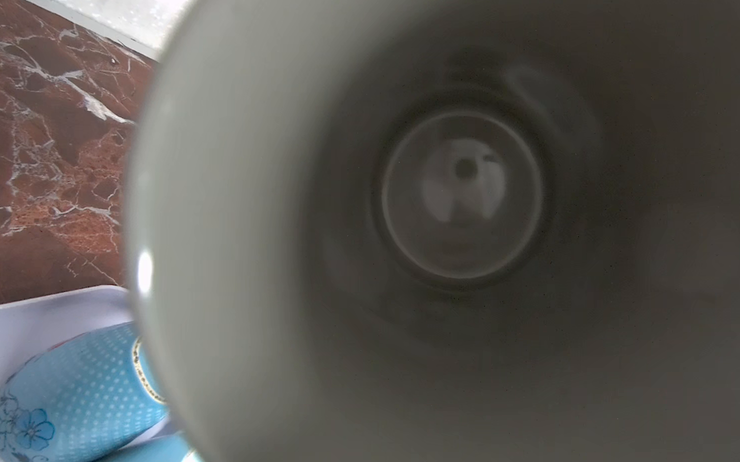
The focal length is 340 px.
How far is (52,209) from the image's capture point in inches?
12.72

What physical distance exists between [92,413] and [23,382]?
5.6cm

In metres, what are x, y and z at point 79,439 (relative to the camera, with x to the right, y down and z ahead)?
(-0.177, 0.120, 0.233)

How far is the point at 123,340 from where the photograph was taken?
0.23 meters

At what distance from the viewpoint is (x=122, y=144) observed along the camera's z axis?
0.41 meters

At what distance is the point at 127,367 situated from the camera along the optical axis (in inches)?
8.85

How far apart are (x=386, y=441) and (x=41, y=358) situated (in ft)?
0.96

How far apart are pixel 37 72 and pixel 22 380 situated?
0.894 feet

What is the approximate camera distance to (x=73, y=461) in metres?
0.25

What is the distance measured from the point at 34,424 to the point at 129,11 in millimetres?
459

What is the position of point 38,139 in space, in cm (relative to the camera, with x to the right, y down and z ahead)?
(-29.2, -7.8, 33.6)

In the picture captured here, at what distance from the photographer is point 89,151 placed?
0.37m

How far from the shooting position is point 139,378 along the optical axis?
0.23 metres

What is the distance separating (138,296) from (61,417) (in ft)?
0.83

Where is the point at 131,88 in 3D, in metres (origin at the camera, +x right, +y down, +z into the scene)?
(-0.289, -0.165, 0.448)

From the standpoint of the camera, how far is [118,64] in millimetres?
444

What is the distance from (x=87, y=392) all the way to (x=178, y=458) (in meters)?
0.07

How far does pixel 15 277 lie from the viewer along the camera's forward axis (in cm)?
28.6
